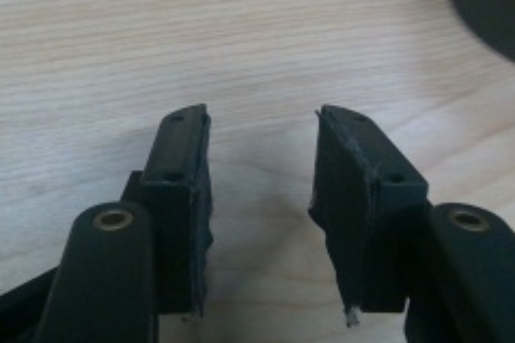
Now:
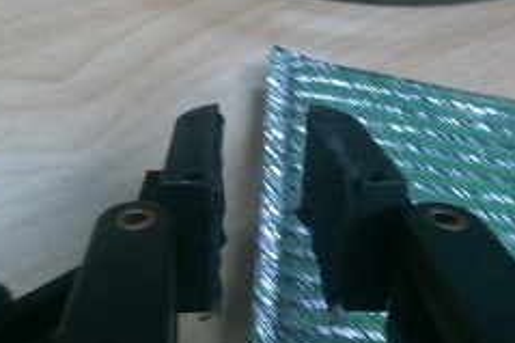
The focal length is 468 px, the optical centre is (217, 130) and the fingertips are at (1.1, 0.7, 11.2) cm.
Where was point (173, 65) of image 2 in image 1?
[452, 181]
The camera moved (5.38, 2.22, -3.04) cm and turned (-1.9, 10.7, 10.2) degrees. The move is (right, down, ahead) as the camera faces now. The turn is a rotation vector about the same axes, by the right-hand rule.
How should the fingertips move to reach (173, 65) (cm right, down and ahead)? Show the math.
Same point in image 1: (452, 181)
Lens distortion: small
With the camera's turn undone = (452, 181) rotated by (1.9, -10.7, -10.2) degrees = (354, 130)
Shift in x = 354 - 173 = 181 px
Pixels from centre = 354 - 217 = 137 px
Depth = (focal length · move right - pixels from centre · move ahead) / shift = (468 · 5.38 - 137 · (-3.04)) / 181 = (2517.84 - (-416.48)) / 181 = 2934.32 / 181 = 16.2 cm
Right of the camera = (x - centre x) · depth / focal length = (173 - 217) · 16.2 / 468 = -1.5 cm
Down from the camera = (y - centre y) · depth / focal length = (65 - 130) · 16.2 / 468 = -2.2 cm
From the fingertips = (right, down, depth) - fingertips = (-1.5, -2.2, 16.2) - (1.1, 0.7, 11.2) = (-2.6, -2.9, 5.0) cm
Between the fingers? no
